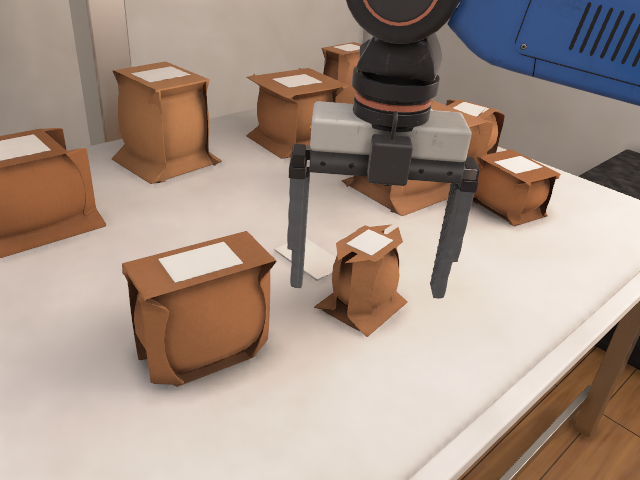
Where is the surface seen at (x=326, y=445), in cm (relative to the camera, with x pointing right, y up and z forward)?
(0.9, -27.2, 76.6)

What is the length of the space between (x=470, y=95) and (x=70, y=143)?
169.5 cm

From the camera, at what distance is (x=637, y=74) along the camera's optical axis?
0.387m

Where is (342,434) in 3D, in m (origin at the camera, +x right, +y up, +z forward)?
(0.030, -0.263, 0.783)

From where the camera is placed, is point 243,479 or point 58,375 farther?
point 58,375

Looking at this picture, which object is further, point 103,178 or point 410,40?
point 103,178

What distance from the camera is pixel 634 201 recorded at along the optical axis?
1.458 m

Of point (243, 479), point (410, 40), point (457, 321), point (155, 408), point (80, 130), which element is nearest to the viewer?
point (410, 40)

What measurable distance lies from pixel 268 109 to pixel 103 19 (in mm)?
511

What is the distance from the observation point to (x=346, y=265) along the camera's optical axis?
947 mm

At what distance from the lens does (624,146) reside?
220.1 cm

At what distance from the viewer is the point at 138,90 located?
131.5cm

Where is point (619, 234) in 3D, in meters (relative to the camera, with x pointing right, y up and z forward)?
(0.676, 0.012, 1.308)

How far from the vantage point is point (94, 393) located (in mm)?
815

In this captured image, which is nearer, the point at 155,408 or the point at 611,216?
the point at 155,408

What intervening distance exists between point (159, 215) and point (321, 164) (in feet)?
2.738

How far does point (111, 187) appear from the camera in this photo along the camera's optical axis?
133.7cm

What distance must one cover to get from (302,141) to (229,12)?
3.531 ft

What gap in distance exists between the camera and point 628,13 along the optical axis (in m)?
0.371

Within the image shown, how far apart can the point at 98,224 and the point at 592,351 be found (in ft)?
5.544

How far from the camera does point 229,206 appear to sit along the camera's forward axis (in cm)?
129.8

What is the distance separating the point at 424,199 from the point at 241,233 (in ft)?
1.991

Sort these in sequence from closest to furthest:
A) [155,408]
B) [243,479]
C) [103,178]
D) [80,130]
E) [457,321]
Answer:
[243,479], [155,408], [457,321], [103,178], [80,130]
